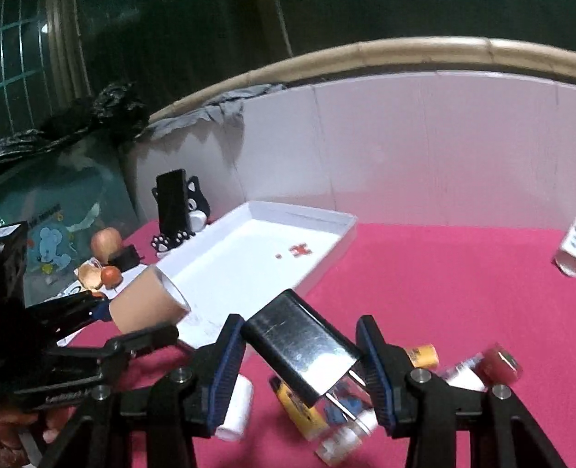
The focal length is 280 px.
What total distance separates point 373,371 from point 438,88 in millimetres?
394

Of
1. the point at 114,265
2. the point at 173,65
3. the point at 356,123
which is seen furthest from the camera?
the point at 173,65

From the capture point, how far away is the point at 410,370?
0.078 metres

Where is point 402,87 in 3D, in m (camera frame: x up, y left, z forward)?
(0.214, -0.162, 0.347)

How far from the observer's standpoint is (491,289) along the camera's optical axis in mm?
274

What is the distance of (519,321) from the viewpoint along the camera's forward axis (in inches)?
8.71

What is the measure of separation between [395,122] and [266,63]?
314mm

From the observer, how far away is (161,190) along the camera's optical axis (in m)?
0.557

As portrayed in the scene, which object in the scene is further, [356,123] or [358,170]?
[358,170]

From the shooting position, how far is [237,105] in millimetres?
468

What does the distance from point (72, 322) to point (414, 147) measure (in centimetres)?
46.8

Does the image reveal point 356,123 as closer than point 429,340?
No

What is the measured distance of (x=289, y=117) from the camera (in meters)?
0.451

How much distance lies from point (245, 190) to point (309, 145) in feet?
0.568

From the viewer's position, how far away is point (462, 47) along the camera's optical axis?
29.7 centimetres

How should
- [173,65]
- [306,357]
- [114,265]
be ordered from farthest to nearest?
1. [173,65]
2. [114,265]
3. [306,357]

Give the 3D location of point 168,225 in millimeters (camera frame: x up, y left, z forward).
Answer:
(19, 244, 547)

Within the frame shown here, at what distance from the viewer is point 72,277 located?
0.532 m

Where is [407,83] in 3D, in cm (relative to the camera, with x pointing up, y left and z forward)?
(21.9, -16.8, 34.1)

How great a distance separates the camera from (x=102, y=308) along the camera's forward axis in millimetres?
194

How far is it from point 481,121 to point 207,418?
0.445 m

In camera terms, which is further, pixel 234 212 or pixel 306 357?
pixel 234 212

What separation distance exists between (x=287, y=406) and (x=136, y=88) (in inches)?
29.16
